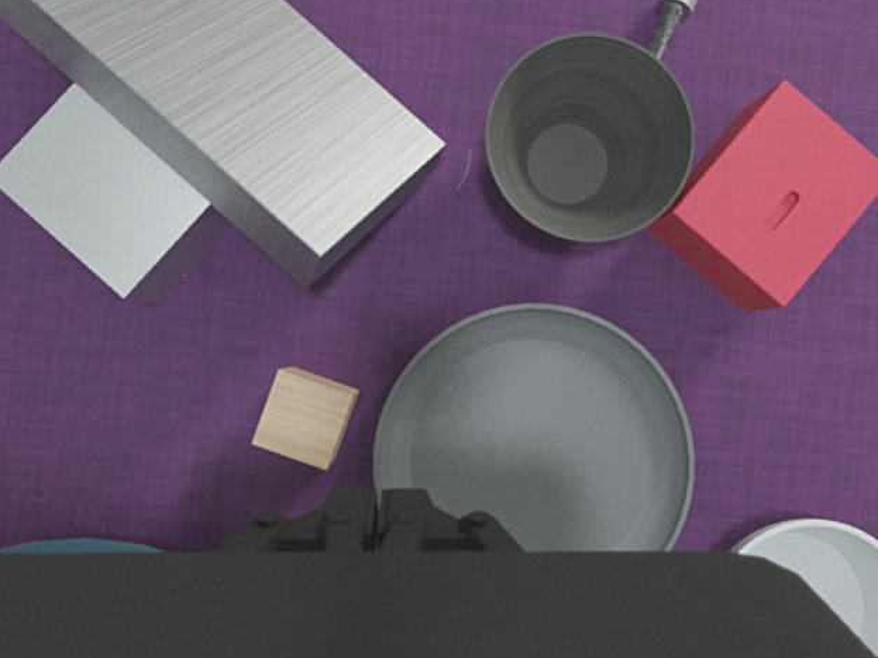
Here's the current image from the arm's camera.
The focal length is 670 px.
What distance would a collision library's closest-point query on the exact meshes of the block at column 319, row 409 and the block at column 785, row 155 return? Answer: 15 cm
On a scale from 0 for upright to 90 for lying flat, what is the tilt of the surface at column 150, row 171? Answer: 90 deg
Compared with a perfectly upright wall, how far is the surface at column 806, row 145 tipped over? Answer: 90 deg
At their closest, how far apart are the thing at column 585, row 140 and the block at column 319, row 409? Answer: 10 cm
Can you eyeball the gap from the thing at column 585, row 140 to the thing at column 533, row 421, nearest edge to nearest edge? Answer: 3 cm
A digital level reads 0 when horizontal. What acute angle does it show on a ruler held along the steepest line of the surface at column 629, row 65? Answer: 64 deg
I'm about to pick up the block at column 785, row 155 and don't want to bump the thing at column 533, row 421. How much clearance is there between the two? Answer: 4 cm
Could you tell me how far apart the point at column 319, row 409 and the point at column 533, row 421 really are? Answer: 10 cm
